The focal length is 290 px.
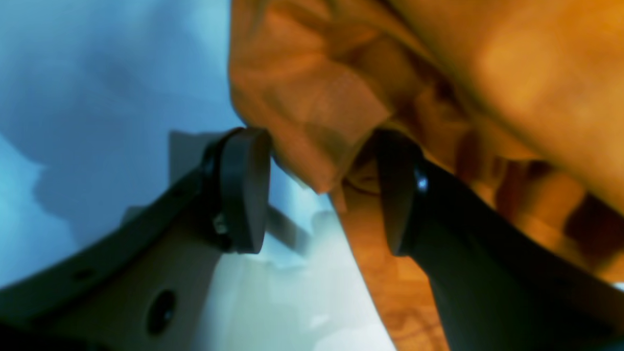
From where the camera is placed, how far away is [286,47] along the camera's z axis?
0.114 metres

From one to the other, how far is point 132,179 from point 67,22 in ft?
0.224

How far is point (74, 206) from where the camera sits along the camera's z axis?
5.01 inches

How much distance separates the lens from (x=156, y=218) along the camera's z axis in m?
0.070

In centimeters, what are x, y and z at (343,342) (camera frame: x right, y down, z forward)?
(1.5, 7.7, 13.1)

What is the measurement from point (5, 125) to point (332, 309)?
163mm

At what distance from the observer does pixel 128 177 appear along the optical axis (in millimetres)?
125

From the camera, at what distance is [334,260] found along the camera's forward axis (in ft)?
0.413

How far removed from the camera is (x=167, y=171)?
124 mm

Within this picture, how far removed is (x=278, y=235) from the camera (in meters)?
0.126

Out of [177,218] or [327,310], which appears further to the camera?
[327,310]

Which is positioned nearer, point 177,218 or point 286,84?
point 177,218

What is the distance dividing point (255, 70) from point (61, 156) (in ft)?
0.301

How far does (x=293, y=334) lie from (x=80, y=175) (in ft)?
0.385

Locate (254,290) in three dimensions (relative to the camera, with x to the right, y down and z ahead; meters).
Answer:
(-0.026, 0.052, 0.129)

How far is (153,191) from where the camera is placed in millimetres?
125

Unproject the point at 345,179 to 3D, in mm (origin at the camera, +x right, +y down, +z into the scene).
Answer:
(14, 2, 119)

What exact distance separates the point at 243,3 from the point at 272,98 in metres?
0.040

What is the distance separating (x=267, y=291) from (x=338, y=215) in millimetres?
47

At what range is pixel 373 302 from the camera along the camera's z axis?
127mm

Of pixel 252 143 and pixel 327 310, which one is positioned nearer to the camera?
pixel 252 143
